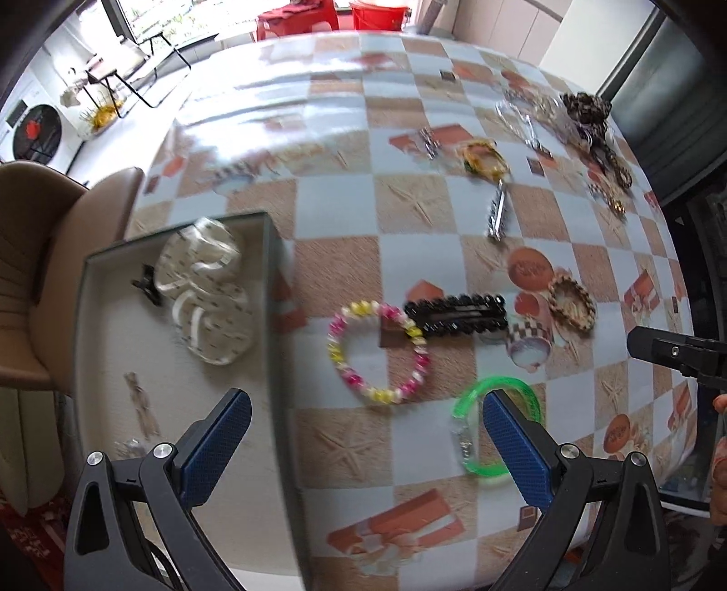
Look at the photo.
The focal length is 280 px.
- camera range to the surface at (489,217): 22.5 cm.
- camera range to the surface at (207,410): 17.4 cm.
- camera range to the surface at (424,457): 18.0 cm.
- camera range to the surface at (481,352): 19.8 cm.
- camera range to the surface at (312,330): 19.7 cm.
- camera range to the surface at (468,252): 21.5 cm.
